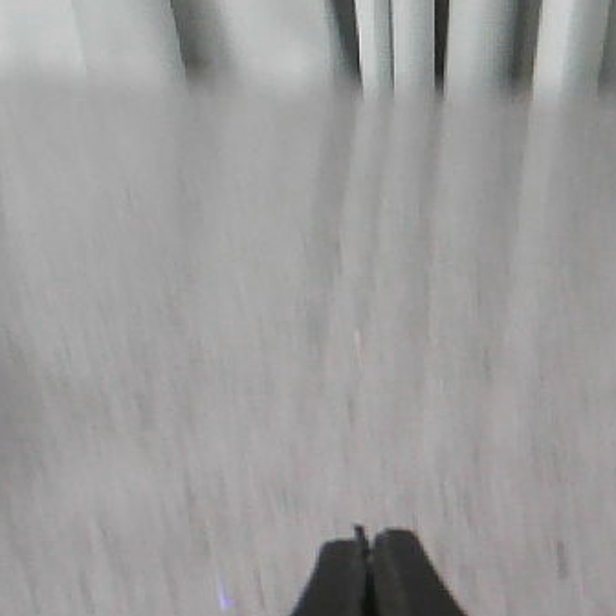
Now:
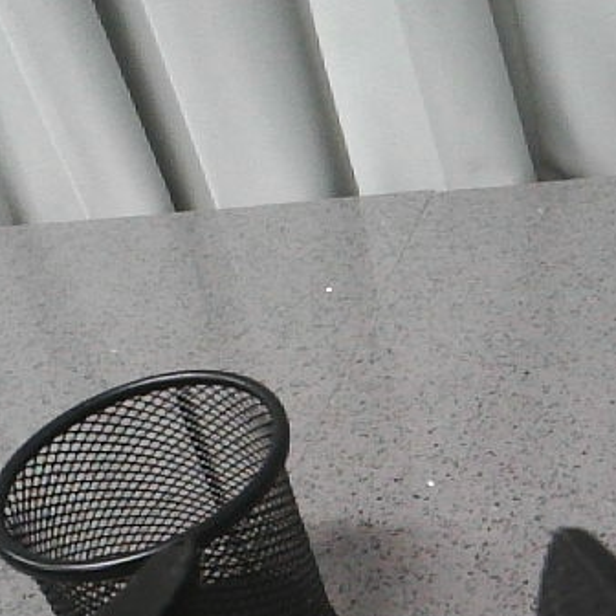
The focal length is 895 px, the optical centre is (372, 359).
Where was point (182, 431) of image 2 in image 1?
out of view
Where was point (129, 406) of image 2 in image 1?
out of view
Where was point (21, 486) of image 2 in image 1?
out of view
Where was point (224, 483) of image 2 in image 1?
out of view
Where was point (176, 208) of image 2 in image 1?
out of view
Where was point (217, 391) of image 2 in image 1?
out of view
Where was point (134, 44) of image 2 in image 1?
out of view
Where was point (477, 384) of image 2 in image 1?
[87, 240]
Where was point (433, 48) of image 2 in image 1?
out of view
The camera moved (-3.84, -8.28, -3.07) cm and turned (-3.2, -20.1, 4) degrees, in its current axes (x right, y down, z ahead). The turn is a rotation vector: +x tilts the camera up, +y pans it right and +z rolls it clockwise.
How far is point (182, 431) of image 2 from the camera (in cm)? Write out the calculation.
Same point in image 1: out of view, so can't triangulate
Depth ~ 31.2 cm
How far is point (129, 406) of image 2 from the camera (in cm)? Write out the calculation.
Same point in image 1: out of view, so can't triangulate
Depth ~ 30.6 cm
